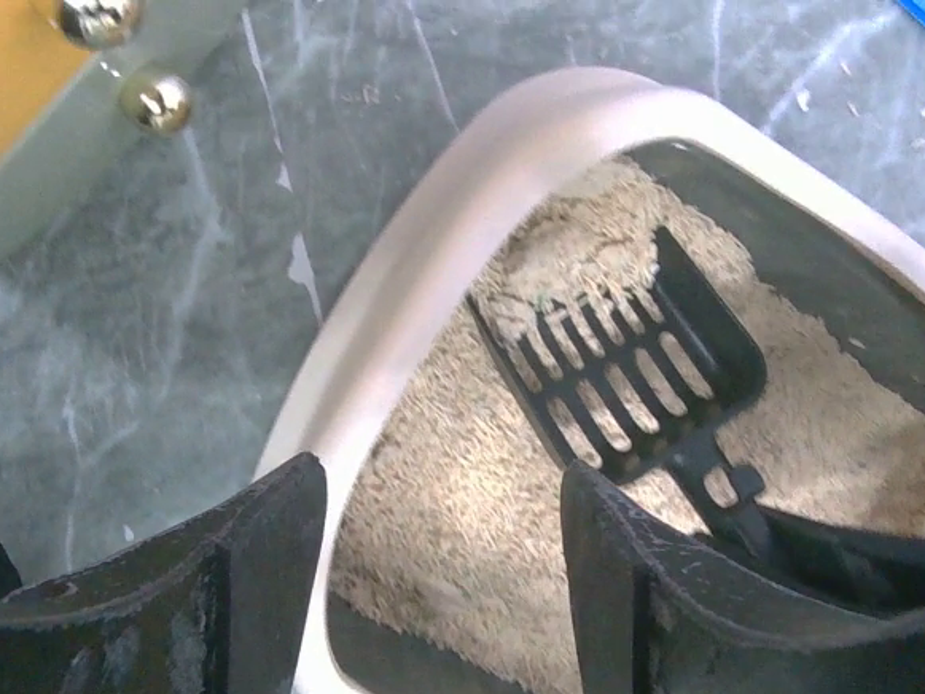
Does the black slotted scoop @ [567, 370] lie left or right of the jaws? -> right
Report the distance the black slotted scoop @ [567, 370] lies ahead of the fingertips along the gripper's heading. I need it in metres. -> ~0.118 metres
